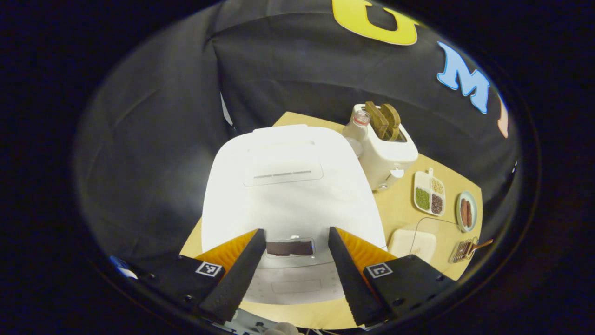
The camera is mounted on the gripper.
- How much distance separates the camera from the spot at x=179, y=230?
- Estimated at 0.550 m.
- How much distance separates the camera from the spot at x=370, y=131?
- Estimated at 0.287 m.
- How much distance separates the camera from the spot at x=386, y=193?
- Estimated at 0.360 m.
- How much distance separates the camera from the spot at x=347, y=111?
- Estimated at 0.413 m.
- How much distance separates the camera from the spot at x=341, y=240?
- Estimated at 0.113 m.
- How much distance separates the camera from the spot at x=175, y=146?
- Estimated at 0.436 m.
